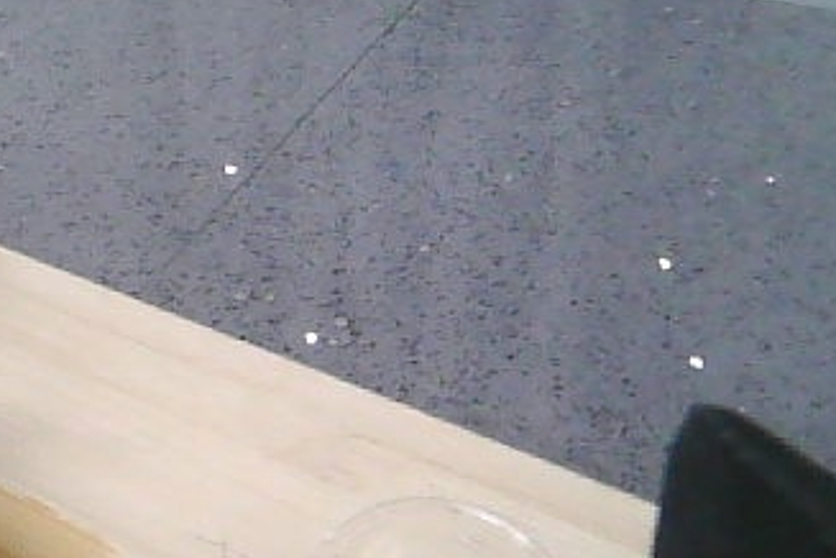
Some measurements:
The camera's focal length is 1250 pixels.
1. What is the distance that the fingertips are from the wooden cutting board seen at x=98, y=485?
9.2 inches.
